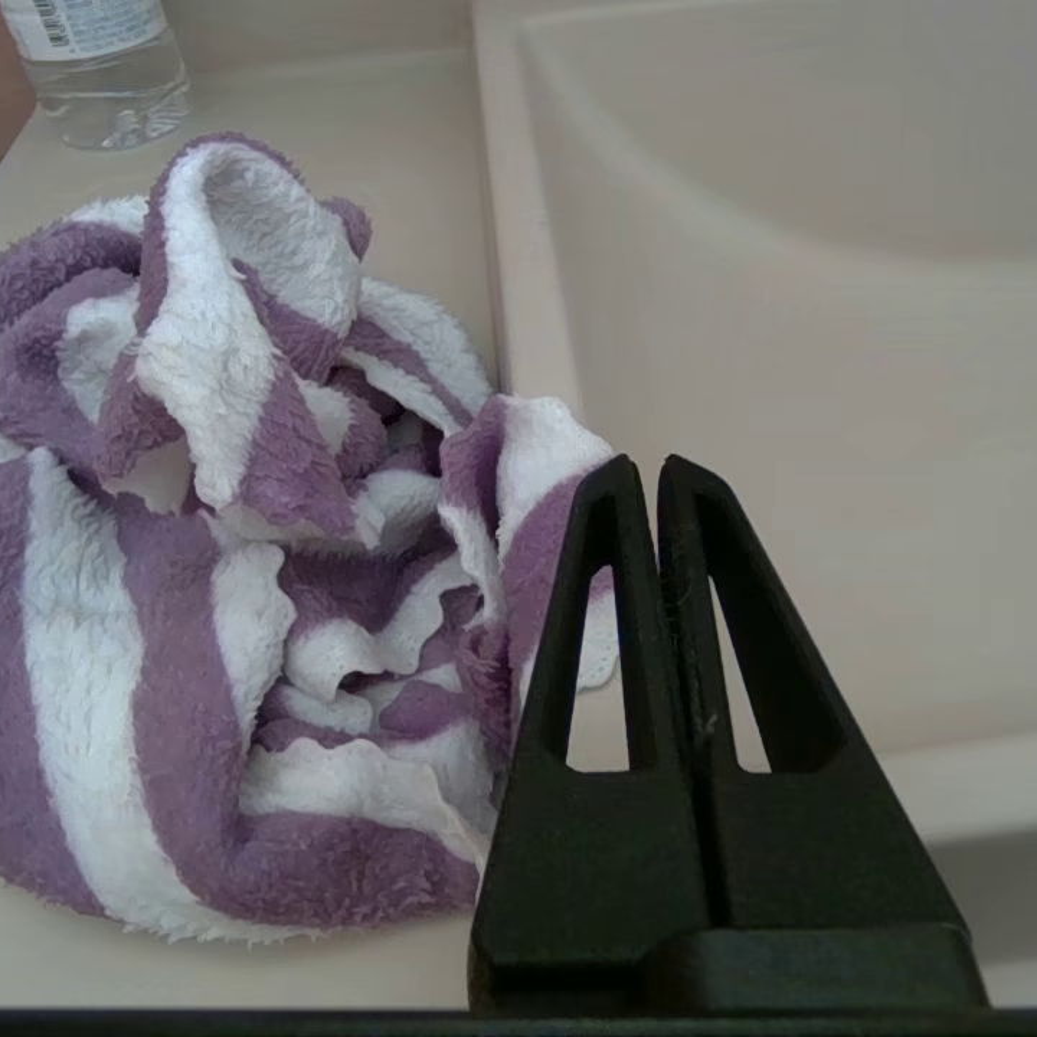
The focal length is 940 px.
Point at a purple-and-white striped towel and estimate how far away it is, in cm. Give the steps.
Pixel: (190, 605)
Edges: (108, 917), (327, 197)
Size in the image = sqrt((327 - 108)^2 + (917 - 197)^2) = 753 px
True size ≈ 14.5 cm
Distance from the camera = focal length * true size / size in the image = 940 * 14.5 / 753 = 18.1 cm
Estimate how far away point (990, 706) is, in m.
0.26
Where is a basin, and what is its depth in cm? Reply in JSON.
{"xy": [939, 476], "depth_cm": 32.5}
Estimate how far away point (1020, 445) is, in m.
0.33
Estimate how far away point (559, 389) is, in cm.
19.3
